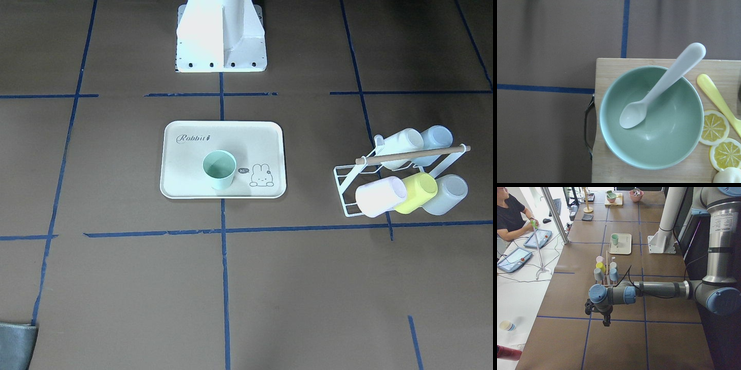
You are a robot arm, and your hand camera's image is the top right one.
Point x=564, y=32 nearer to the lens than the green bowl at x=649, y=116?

No

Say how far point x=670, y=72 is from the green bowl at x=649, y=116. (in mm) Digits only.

90

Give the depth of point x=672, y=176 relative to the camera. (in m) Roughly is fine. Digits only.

0.30

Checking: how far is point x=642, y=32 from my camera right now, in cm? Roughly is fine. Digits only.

32

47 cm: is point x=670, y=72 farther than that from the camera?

No

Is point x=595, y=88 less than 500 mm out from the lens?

Yes

